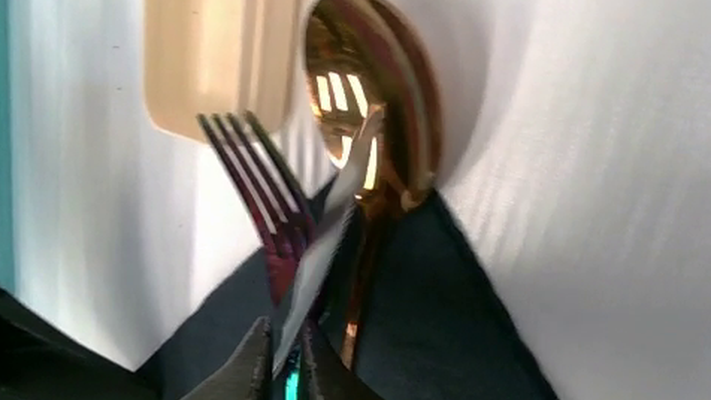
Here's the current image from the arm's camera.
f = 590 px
1. whats the distance gripper tips -> the spoon located at (369, 82)
Give it in cm.
roughly 6.4 centimetres
2. In the left-right direction, how far is the fork located at (257, 181) from the fingers? Give it in cm.
left by 0.8 centimetres
3. How far are the fingers' ends from the beige tray located at (218, 9)? Give it in cm.
roughly 10.2 centimetres
4. Find the depth of the fork located at (257, 181). Give it in cm.
roughly 16.7 centimetres
